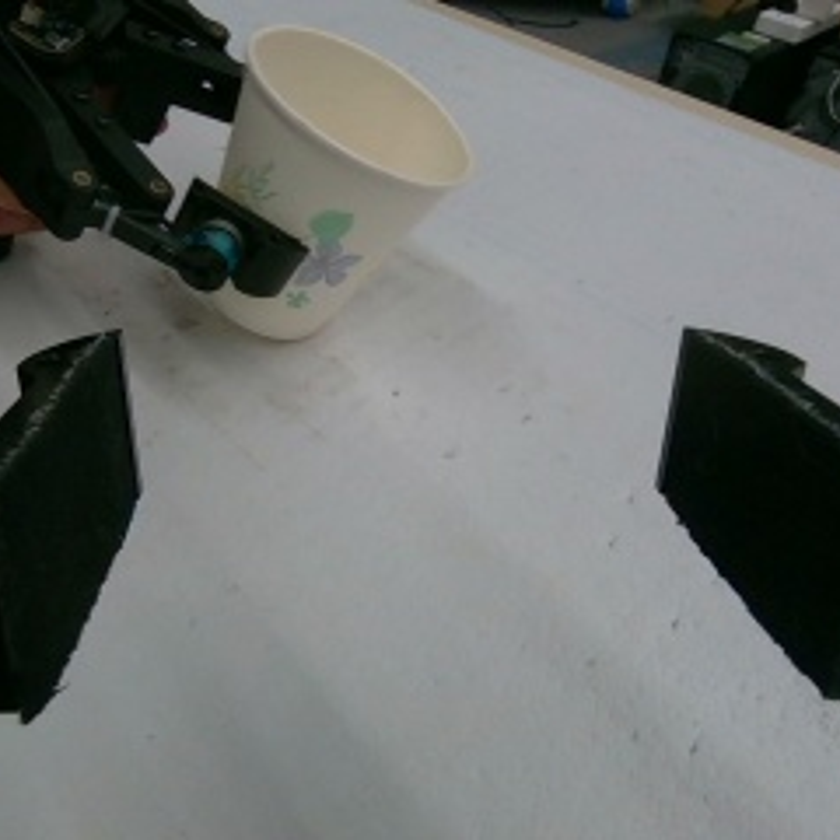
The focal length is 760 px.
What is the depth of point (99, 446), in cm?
9.6
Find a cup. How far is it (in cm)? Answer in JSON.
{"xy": [348, 155], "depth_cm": 21.5}
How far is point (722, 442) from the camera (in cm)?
9.8
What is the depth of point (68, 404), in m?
0.09
